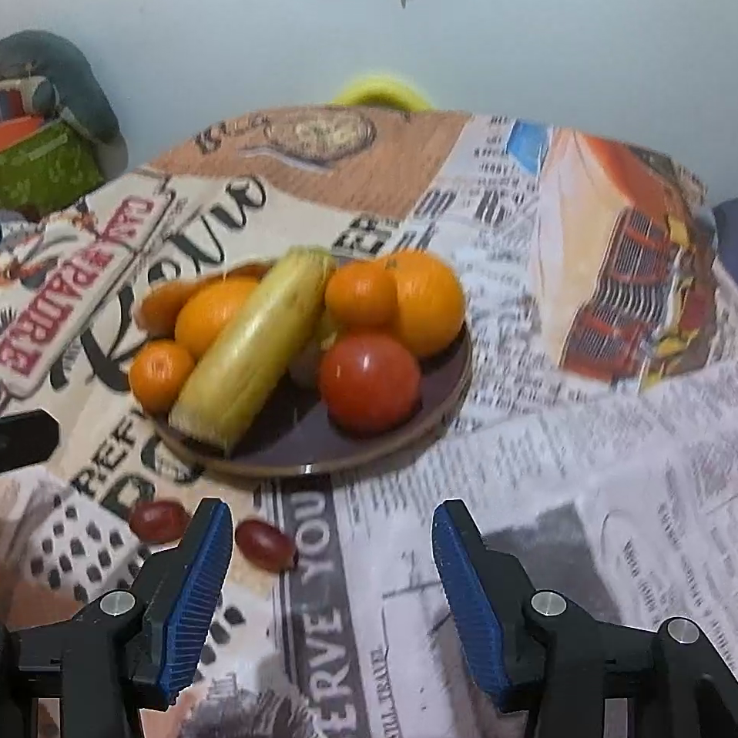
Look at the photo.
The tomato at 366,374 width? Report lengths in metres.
0.047 metres.
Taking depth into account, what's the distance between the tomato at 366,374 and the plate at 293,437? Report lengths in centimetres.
5.2 centimetres.
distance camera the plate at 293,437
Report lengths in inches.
9.3 inches.
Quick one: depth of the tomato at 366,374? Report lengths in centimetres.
21.0 centimetres.
